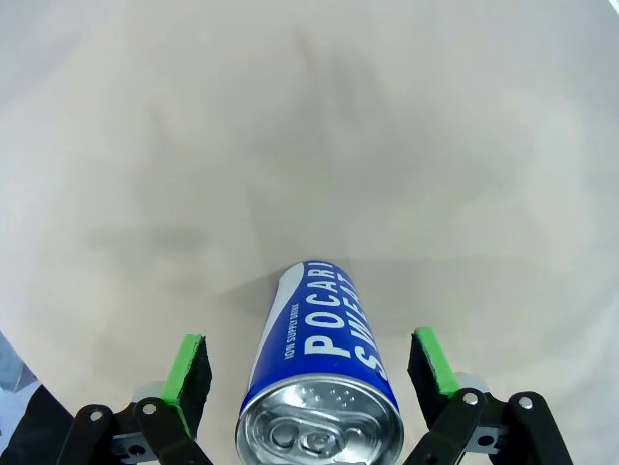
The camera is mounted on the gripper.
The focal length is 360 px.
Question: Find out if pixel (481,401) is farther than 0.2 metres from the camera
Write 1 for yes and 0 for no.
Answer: 0

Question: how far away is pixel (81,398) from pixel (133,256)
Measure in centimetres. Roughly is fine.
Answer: 14 centimetres

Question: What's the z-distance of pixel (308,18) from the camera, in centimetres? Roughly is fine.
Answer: 19 centimetres

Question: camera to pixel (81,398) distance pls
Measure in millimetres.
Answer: 239 millimetres

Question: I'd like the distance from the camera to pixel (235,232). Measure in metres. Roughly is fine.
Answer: 0.22 metres

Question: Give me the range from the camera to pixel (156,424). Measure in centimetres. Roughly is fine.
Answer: 8 centimetres

